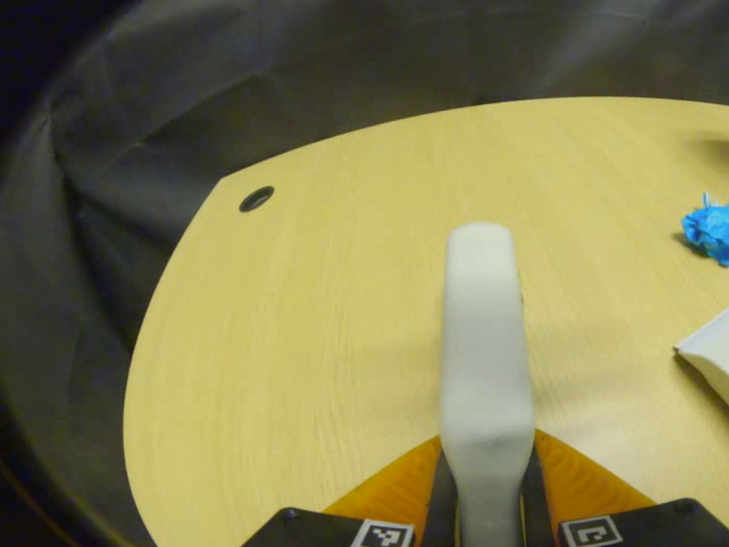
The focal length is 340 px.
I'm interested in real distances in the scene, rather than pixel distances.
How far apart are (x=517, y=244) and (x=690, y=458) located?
0.762ft

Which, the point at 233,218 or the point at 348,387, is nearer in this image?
the point at 348,387

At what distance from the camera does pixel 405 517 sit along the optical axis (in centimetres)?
7.6

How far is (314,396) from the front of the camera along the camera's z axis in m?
0.231

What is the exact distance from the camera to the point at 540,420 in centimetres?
16.1

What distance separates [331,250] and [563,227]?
22.1cm

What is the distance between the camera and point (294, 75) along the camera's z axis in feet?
1.508

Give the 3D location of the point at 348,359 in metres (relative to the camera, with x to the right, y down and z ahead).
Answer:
(-0.014, 0.071, 0.241)

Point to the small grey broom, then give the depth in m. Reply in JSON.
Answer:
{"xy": [484, 342], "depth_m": 0.121}

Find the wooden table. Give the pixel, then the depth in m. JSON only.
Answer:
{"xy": [318, 342], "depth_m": 0.262}

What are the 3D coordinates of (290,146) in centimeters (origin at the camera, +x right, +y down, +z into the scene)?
(-15.1, -25.3, 56.3)

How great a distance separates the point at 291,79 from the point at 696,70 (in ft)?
2.445

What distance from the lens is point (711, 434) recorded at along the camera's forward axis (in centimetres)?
9.5

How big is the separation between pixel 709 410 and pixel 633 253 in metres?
0.160

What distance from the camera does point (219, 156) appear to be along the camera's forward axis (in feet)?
1.895

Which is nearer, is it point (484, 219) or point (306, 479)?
point (306, 479)

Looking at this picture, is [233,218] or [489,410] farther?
[233,218]

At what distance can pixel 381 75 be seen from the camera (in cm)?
45.1

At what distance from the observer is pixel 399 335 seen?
0.236m
